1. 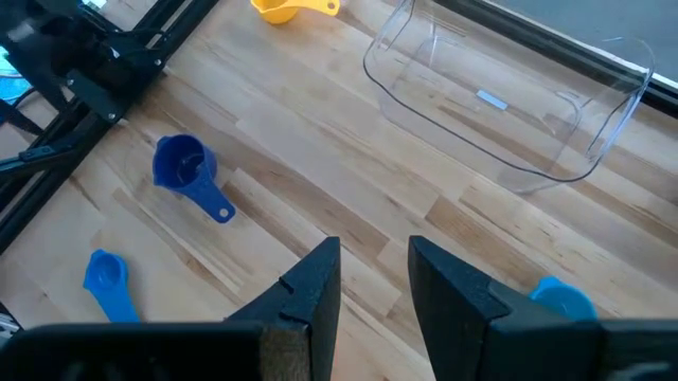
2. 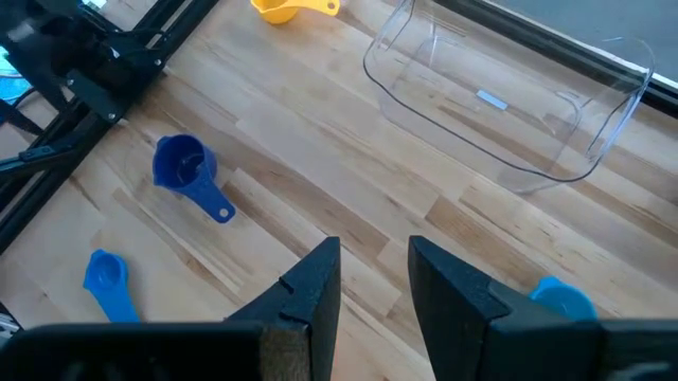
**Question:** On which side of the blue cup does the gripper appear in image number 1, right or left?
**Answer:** right

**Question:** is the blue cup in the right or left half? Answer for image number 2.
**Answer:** left

